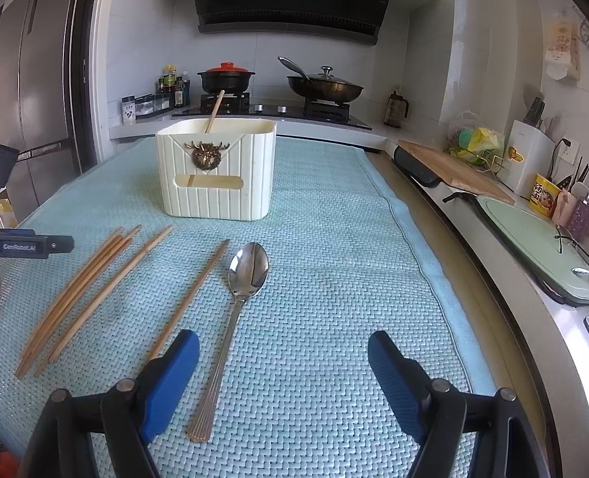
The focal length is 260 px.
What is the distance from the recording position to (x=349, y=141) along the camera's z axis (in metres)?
0.802

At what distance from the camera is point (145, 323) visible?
199mm

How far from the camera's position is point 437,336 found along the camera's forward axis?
0.734ft

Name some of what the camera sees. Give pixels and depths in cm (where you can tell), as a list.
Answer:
- green tray (538,247)
- cutting board (454,170): 49.8 cm
- wok (324,86): 85.8 cm
- metal spoon (241,298): 23.9 cm
- black pot (226,78): 88.6 cm

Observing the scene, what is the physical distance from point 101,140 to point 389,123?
4.287 feet

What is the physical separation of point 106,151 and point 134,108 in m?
0.200

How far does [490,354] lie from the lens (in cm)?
20.4

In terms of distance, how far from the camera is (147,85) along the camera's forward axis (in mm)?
931

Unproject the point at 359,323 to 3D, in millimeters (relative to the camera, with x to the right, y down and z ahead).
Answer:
(63, 80, 234)

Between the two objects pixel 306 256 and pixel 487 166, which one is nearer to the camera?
pixel 306 256

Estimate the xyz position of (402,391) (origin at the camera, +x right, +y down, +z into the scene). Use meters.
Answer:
(0.037, 0.050, 0.070)

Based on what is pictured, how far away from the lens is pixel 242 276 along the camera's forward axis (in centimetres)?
24.8

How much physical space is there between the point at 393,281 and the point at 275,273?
5.45 inches

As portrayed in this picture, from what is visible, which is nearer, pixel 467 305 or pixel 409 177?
pixel 467 305

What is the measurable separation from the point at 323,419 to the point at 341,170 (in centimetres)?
54.6

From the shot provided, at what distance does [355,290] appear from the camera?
0.873 feet

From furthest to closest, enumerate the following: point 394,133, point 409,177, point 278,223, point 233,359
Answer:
point 394,133
point 409,177
point 278,223
point 233,359

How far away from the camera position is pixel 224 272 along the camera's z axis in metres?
0.271
